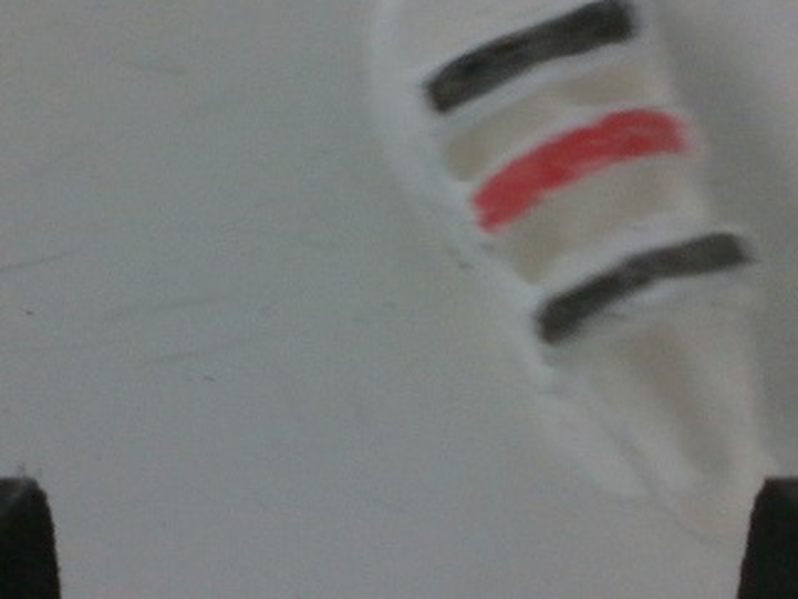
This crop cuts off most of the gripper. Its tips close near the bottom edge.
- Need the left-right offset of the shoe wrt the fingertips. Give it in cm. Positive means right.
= +3.6
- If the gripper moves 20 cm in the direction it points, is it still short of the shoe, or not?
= no
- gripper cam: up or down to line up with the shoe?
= up
